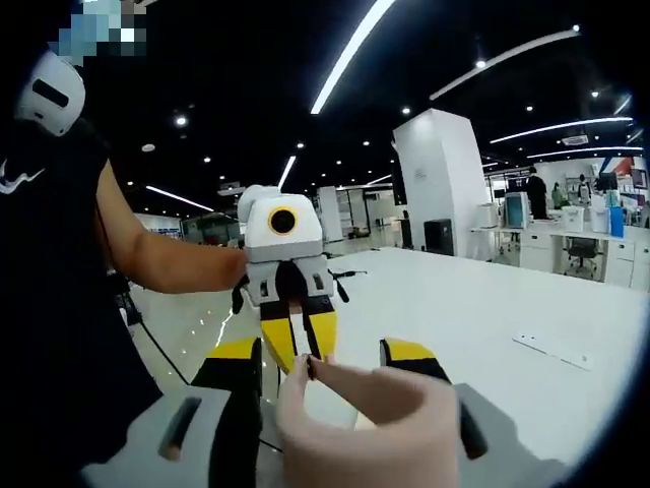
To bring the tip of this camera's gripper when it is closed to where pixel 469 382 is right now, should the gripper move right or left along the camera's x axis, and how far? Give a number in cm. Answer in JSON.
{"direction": "right", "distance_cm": 29.7}

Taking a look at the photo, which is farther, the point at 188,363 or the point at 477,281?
the point at 188,363

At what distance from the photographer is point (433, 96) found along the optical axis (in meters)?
2.237

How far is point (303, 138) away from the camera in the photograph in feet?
11.918

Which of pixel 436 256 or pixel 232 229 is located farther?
pixel 232 229

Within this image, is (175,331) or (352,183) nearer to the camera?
(175,331)

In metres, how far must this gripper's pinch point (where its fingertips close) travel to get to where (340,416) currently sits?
0.331

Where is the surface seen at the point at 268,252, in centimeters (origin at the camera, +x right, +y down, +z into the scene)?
(-5.4, 0.7, 21.3)

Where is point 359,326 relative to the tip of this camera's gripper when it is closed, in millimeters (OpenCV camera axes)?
(111, 212, 541)

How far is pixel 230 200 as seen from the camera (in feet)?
17.713

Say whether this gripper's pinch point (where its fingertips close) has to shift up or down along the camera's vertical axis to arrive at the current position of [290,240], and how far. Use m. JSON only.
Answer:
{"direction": "up", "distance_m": 0.061}

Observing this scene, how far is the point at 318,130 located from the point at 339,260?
2.725 meters

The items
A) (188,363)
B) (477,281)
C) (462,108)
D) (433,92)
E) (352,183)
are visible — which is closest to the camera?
(477,281)

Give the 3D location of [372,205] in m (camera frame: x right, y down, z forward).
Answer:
(1.313, -1.052, 5.437)

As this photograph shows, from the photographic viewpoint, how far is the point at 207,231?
545.5 centimetres

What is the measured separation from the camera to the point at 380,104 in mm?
2627

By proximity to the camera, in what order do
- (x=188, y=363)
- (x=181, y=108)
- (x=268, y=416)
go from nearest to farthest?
(x=268, y=416)
(x=188, y=363)
(x=181, y=108)

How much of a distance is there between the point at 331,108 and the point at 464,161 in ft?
7.032

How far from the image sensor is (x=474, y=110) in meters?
2.400

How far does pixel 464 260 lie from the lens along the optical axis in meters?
1.097

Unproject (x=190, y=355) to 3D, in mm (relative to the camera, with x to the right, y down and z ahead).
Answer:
(-1437, 1193, 1797)

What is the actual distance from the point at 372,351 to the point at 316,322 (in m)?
0.434

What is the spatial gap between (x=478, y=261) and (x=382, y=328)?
0.846 metres

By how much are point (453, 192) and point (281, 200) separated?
2.973 metres

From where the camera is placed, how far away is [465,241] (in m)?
2.548

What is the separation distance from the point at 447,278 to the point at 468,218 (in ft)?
7.500

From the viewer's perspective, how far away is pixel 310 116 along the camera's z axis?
9.531 feet
